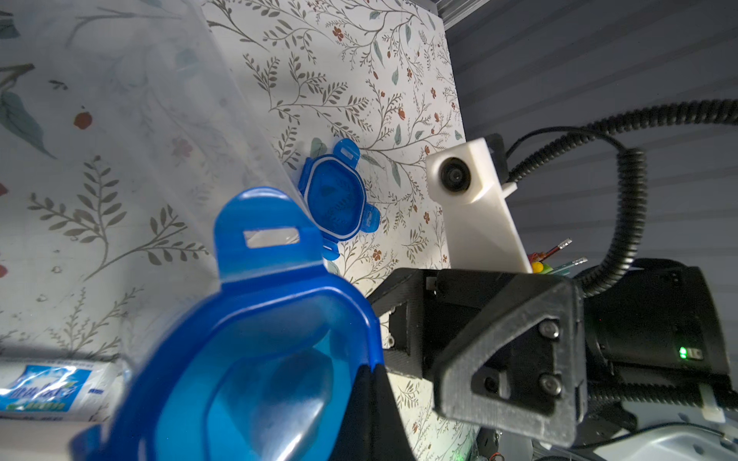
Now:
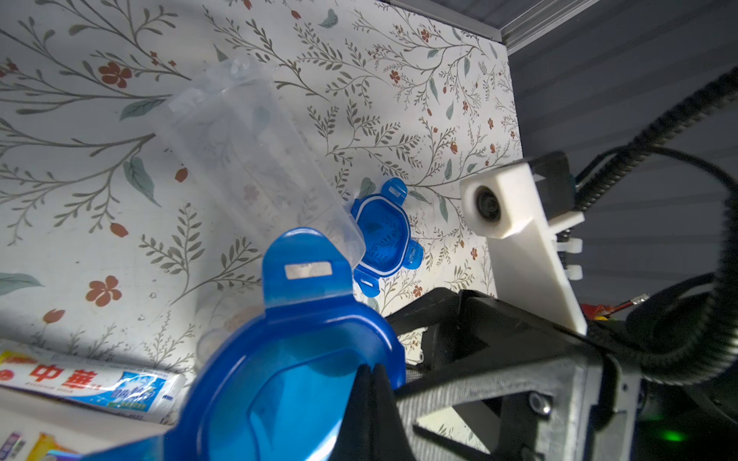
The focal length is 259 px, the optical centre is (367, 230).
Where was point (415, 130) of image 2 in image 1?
[362, 92]
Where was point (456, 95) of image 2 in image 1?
[399, 61]
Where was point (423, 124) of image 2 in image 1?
[370, 87]
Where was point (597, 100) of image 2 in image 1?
[522, 73]
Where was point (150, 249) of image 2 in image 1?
[46, 211]
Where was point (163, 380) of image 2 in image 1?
[87, 372]
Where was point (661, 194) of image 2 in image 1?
[575, 154]
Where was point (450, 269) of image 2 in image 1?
[406, 233]
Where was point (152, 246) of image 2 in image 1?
[48, 207]
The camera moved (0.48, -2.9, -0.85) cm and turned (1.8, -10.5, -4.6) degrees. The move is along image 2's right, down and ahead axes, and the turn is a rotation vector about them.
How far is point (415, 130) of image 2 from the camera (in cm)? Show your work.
Match in image 1: (362, 92)
Lens distortion: small, but non-square pixels can throw off triangulation
Depth ≈ 33.1 cm
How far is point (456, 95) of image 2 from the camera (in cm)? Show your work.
Match in image 1: (399, 61)
Lens distortion: small, but non-square pixels can throw off triangulation
Depth ≈ 38.5 cm
